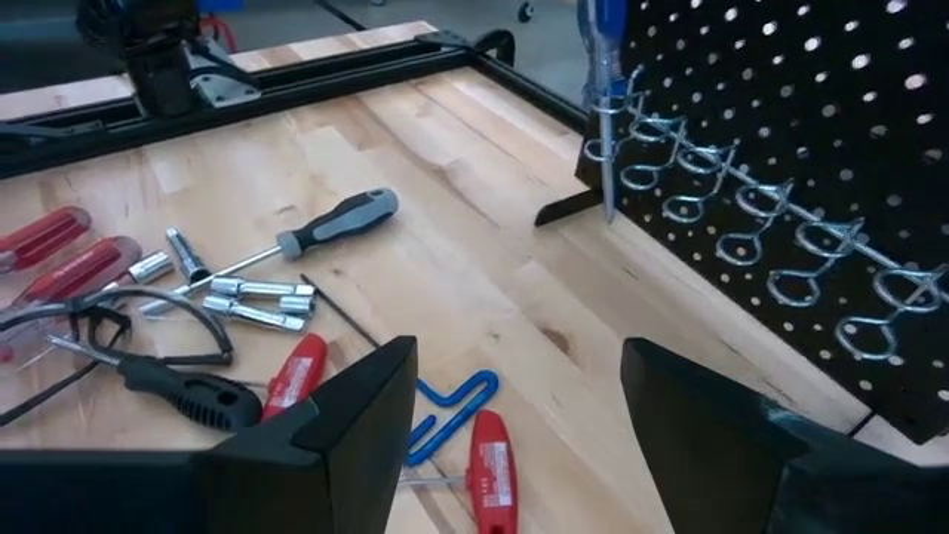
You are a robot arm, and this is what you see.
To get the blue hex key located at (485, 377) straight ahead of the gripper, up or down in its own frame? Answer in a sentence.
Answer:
In the gripper's own frame, pointing straight at the blue hex key located at (485, 377) requires the gripper to move down.
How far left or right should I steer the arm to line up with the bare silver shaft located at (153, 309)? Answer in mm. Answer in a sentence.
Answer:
The lateral offset of the bare silver shaft located at (153, 309) from the gripper fingertips is 237mm left.
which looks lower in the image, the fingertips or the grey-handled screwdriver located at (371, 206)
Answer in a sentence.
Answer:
The fingertips are lower in the image.
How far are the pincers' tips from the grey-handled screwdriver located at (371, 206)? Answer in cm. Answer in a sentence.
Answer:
The gap from the gripper tips to the grey-handled screwdriver located at (371, 206) is around 30.8cm.
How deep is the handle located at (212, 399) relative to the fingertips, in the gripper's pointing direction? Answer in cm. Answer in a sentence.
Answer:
For the fingertips to be even with the handle located at (212, 399), the arm must advance 12.8cm.
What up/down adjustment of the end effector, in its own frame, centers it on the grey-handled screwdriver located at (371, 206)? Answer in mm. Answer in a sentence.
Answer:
The TCP, moving up or down in the gripper's own frame to center on the grey-handled screwdriver located at (371, 206), needs to go 34mm down.
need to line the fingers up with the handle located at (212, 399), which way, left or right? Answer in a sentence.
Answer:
To center on the handle located at (212, 399), the arm must translate left.
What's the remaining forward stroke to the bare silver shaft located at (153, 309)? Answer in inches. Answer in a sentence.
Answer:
Along the gripper's pointing direction, the bare silver shaft located at (153, 309) lies ahead of the fingertips by 8.1in.
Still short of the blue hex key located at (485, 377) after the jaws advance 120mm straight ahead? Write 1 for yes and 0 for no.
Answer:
1
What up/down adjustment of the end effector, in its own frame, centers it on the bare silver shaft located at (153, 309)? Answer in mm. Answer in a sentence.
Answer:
In the gripper's own frame, the vertical correction needed to align with the bare silver shaft located at (153, 309) is 87mm down.
